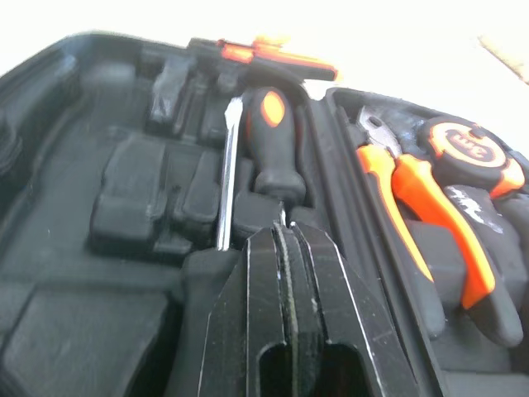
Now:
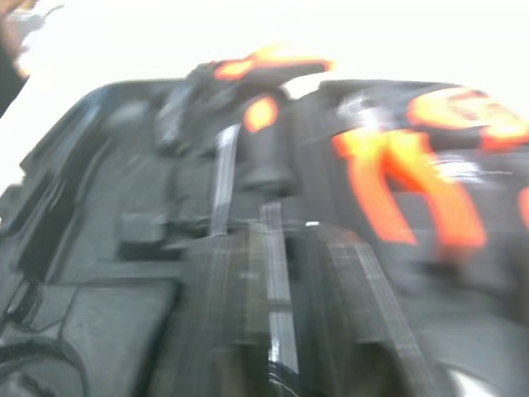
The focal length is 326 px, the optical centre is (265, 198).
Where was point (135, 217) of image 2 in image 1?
[113, 201]
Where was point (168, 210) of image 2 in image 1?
[158, 200]
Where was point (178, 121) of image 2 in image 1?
[172, 96]
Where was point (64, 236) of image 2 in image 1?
[10, 212]
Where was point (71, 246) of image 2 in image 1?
[20, 226]
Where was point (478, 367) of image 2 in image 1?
out of view
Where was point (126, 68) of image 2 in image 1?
[106, 24]
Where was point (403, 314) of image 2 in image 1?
on the gripper
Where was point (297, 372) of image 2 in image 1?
out of view
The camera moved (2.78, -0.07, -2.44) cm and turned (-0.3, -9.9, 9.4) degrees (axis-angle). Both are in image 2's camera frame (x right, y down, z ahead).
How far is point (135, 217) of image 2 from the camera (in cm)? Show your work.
In image 1: (113, 201)
Lens distortion: small
Without the rotation = (113, 201) rotated by (0.3, 9.9, -9.4) degrees = (179, 218)
Disparity in x = 179 - 135 = 44 px
Pixels from centre = 179 - 265 = -86 px
Depth = (focal length * move right - pixels from centre * move ahead) / disparity = (326 * 2.78 - (-86) * (-2.44)) / 44 = (906.28 - 209.84) / 44 = 696.44 / 44 = 15.8 cm
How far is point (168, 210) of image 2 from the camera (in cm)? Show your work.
In image 1: (158, 200)
Lens distortion: small
Without the rotation = (158, 200) rotated by (0.3, 9.9, -9.4) degrees = (219, 211)
Disparity in x = 219 - 168 = 51 px
Pixels from centre = 219 - 265 = -46 px
Depth = (focal length * move right - pixels from centre * move ahead) / disparity = (326 * 2.78 - (-46) * (-2.44)) / 51 = (906.28 - 112.24) / 51 = 794.04 / 51 = 15.6 cm
